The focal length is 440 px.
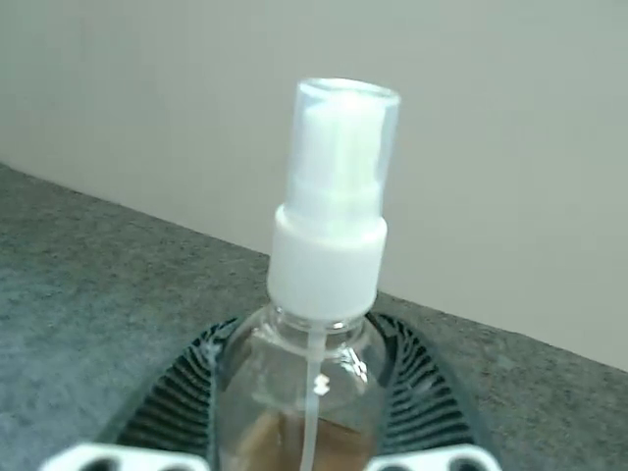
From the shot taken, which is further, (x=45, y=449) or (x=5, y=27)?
(x=5, y=27)

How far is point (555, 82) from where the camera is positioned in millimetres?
231

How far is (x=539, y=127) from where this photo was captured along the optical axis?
241mm

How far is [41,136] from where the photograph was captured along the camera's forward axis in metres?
0.432

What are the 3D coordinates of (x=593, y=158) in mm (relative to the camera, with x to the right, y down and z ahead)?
(142, -41, 235)

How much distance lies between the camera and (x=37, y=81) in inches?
16.03

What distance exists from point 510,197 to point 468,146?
0.127ft

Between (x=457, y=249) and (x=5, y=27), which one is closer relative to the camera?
(x=457, y=249)

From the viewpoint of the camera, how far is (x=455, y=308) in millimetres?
298

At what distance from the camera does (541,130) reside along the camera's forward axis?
0.791 ft

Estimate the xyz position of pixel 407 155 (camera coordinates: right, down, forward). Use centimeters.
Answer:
(5.2, -5.1, 27.8)

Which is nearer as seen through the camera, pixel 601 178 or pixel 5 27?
pixel 601 178

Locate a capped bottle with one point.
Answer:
[329, 255]

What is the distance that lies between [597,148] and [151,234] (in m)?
0.315

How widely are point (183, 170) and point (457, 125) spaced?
22.1 cm

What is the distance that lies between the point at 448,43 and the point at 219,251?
0.217 meters

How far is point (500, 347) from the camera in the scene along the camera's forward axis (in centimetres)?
27.0

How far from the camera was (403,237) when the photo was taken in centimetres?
29.8
